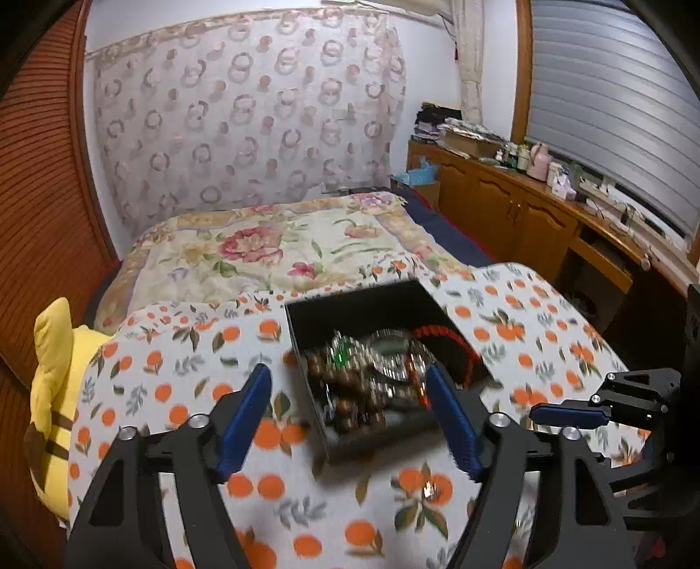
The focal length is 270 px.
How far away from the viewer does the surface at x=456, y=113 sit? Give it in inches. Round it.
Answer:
64
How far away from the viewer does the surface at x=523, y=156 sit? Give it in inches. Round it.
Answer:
52
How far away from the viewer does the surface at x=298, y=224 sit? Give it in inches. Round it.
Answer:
43
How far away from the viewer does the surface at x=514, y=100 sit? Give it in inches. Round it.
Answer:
49
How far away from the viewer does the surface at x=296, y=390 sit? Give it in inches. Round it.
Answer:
9
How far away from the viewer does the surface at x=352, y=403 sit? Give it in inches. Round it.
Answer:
7
